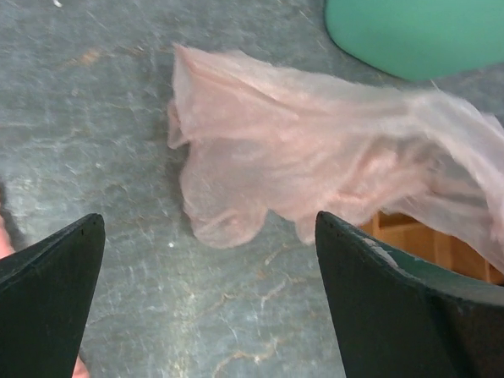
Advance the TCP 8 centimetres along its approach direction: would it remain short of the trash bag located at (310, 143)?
Yes
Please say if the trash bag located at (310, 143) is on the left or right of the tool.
right
